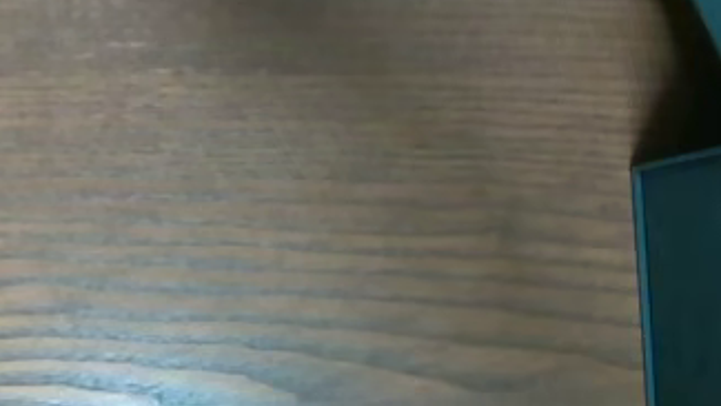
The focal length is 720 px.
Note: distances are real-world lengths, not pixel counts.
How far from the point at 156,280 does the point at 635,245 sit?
215 millimetres

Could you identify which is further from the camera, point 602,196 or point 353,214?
point 602,196

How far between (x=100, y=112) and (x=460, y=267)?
17.1 centimetres

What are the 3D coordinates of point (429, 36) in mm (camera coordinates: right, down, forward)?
(29, -74, 329)

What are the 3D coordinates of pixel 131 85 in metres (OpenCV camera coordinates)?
(-0.099, -0.051, 0.304)

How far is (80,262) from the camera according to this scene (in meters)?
0.30

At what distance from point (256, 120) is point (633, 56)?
0.17m

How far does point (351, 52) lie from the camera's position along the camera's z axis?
1.057 ft

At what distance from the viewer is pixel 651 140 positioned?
1.130ft

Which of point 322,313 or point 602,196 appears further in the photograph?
point 602,196

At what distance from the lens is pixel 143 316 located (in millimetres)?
299

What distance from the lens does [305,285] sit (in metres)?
0.31

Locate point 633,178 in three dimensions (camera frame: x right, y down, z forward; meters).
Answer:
(0.122, -0.011, 0.341)

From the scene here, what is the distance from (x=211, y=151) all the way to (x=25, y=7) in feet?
0.33

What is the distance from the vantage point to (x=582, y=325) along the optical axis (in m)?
0.33

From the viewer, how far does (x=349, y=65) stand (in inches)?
12.67

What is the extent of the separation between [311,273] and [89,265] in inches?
3.75

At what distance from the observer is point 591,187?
1.109 ft

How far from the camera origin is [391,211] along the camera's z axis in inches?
12.64

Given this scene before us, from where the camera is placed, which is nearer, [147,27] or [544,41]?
[147,27]

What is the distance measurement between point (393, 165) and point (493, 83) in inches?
2.32
